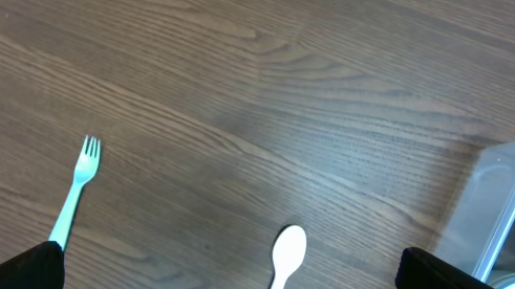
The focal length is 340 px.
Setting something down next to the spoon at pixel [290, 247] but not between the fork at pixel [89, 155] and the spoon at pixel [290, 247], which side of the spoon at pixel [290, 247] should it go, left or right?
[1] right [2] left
1
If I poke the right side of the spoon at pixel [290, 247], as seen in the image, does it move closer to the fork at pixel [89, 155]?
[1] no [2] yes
2
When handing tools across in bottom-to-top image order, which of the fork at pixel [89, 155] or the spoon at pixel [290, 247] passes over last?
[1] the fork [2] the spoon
1
